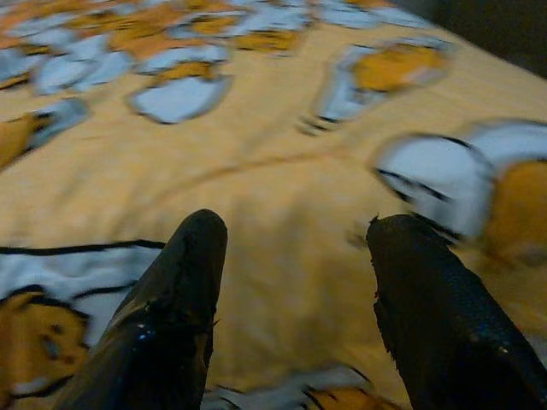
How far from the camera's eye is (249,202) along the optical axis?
0.265 m

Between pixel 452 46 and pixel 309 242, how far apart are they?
315mm

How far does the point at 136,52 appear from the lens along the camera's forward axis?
1.766 feet

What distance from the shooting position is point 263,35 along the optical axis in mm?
523

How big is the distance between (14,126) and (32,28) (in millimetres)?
580

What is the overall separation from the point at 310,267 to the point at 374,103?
0.176m

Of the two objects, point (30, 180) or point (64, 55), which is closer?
point (30, 180)

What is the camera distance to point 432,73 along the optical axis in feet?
1.197

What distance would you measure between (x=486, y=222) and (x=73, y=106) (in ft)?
1.450

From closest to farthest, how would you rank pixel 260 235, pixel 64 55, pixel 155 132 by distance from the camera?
pixel 260 235 → pixel 155 132 → pixel 64 55

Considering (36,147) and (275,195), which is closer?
(275,195)

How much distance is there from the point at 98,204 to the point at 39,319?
0.317ft

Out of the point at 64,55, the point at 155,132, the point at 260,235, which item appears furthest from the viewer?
the point at 64,55

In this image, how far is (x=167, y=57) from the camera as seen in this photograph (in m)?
0.500

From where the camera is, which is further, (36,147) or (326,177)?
(36,147)

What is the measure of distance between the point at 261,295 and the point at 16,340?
18.8cm

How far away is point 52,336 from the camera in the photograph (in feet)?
0.875

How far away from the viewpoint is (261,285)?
0.273 m

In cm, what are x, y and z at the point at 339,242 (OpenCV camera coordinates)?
(5.0, 3.0, 26.2)

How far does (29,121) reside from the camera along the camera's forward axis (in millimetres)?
375

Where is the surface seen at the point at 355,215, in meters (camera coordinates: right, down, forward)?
(0.062, 0.010, 0.262)

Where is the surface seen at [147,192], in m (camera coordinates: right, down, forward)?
(-0.099, -0.008, 0.271)

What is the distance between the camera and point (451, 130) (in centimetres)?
29.9
